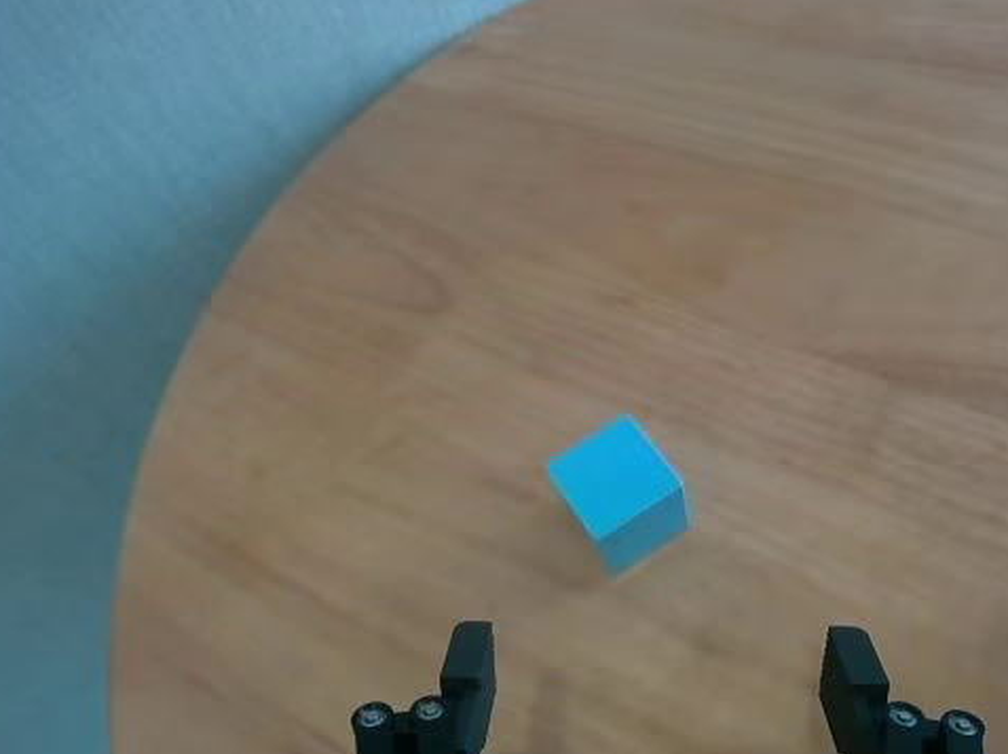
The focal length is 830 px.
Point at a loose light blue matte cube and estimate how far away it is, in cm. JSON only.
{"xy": [618, 491], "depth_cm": 24.0}
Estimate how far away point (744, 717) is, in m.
0.233
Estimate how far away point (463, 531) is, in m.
0.276
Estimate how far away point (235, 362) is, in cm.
32.9
